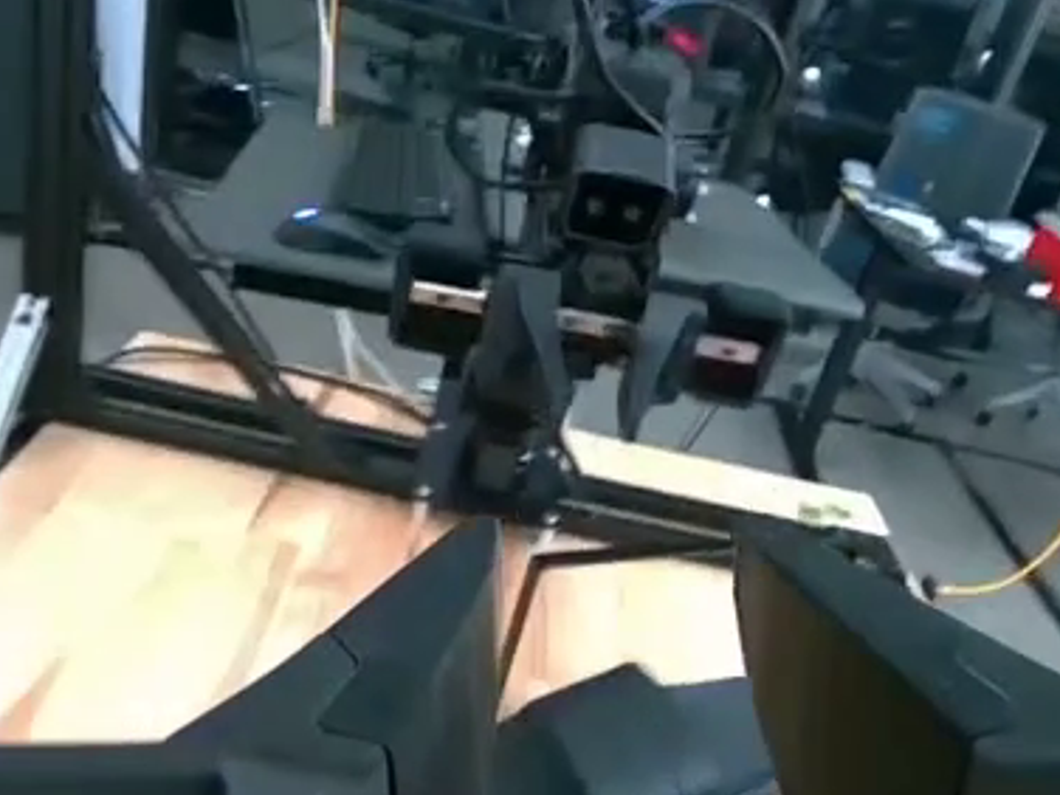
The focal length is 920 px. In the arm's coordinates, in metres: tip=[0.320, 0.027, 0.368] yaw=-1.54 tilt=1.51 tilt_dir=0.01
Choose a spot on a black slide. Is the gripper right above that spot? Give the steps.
Black slide: pixel (641, 745)
Where the gripper would land: below the image
Error right in the image ≈ 0.105 m
Error up in the image ≈ 0.248 m
Image right, in the arm's axes = (cos(yaw), sin(yaw)) = (cos(-1.54), sin(-1.54)) = (0.031, -1.000)
Image up, in the arm's axes = (-sin(yaw), cos(yaw)) = (1.000, 0.031)
Move = error right × image right + error up × image up = 0.105 × (0.031, -1.000) + 0.248 × (1.000, 0.031) = (0.251, -0.097) m
New position = tip + move = (0.320, 0.027) + (0.251, -0.097) = (0.571, -0.070) m
Length of the move = √(0.251² + (-0.097)²) = 0.269 m
Lined up (within 0.02 m)? 0.269 ≥ 0.02, so no
